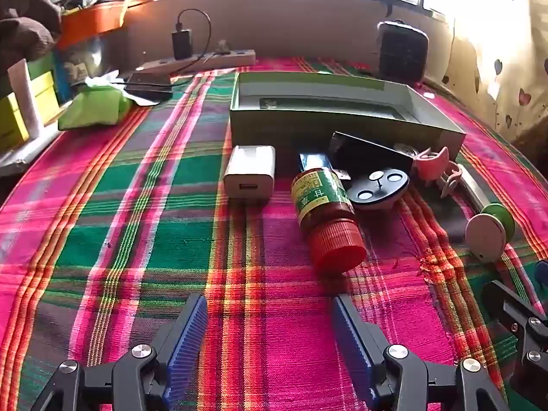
Considering only horizontal position, should the black oval gadget be moved right or left to be centred in the frame?
[1] right
[2] left
[2]
in this photo, which way does the green-and-white spool have to slide to end up at the power strip: right or left?
[1] left
[2] right
[1]
With the gripper camera view in mind, would the white charger be narrower than 5 cm?
[1] No
[2] Yes
[2]
In comparison with the white charger, is the red cap located at (x=337, y=246) positioned left or right in the photo?
[1] right
[2] left
[1]
To reach the shallow green box located at (x=338, y=120), which way would the green-and-white spool need to slide across the image, right or left?
[1] left
[2] right
[1]
Toward which side of the frame must the green pouch be moved to get to the black oval gadget? Choose left or right.
[1] right
[2] left
[1]
to bring the green pouch to the white charger, closer to camera or farther from camera?
[1] farther
[2] closer
[2]
To reach where the shallow green box located at (x=338, y=120) sits, must the green-and-white spool move closer to the camera or farther from the camera?
[1] closer
[2] farther
[2]
